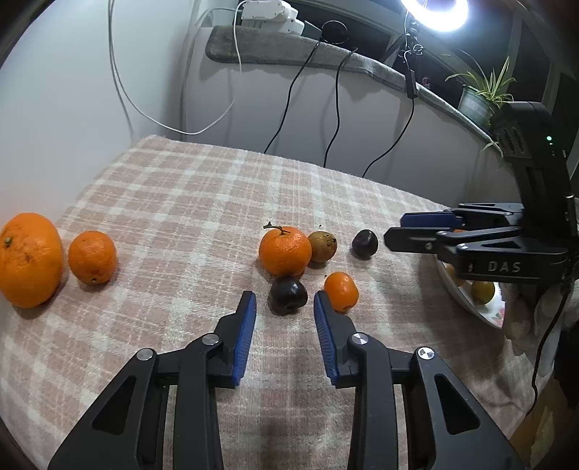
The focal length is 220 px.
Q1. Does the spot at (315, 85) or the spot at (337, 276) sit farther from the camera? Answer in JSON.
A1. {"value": "spot at (315, 85)"}

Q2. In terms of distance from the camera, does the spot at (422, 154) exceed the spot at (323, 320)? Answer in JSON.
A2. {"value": true}

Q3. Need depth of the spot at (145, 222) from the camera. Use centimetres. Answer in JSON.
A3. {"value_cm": 16.3}

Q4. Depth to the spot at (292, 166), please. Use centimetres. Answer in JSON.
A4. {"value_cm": 27.8}

